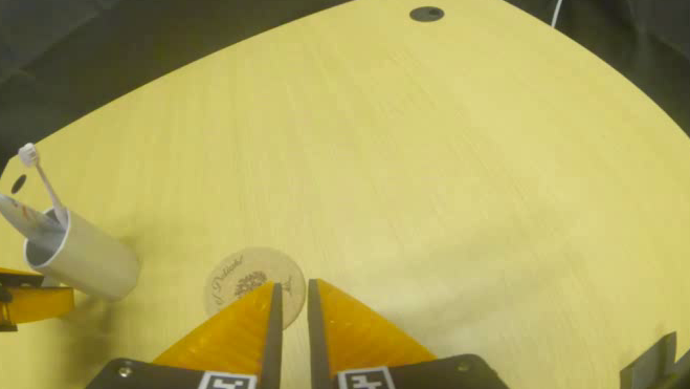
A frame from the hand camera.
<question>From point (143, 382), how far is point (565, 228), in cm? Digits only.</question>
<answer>29.4</answer>
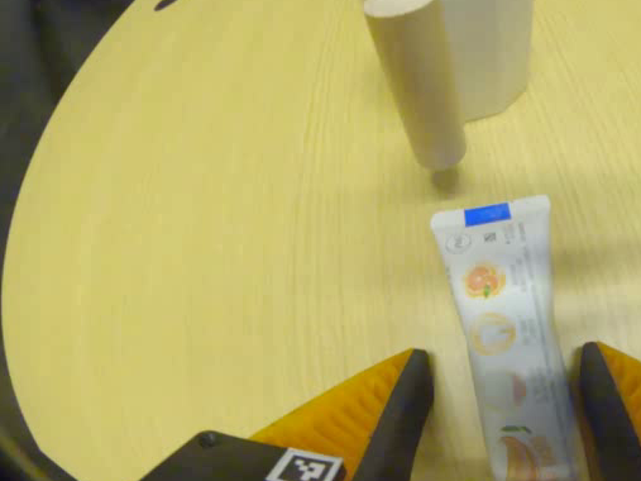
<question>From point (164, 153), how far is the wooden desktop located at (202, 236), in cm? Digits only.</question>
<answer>9.7</answer>
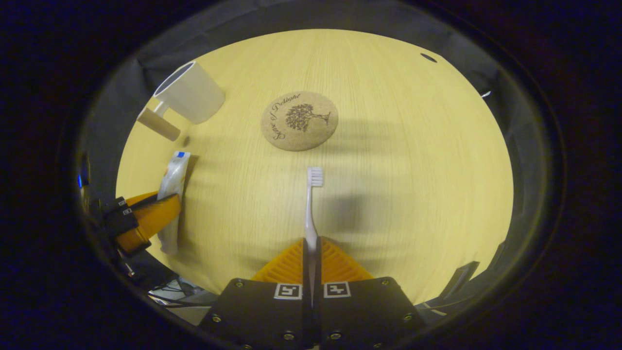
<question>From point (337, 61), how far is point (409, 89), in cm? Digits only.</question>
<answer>13.5</answer>
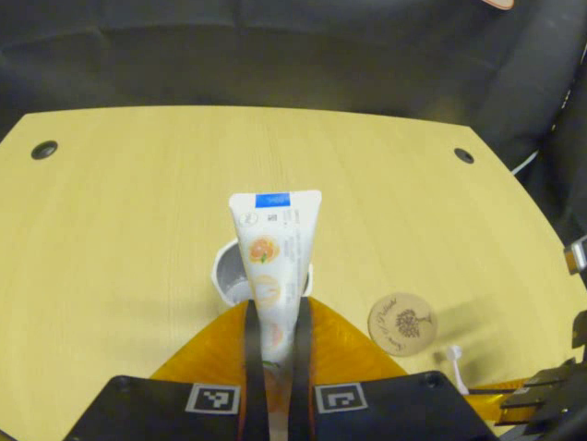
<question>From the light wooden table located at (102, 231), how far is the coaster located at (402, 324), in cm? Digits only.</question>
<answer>39.8</answer>
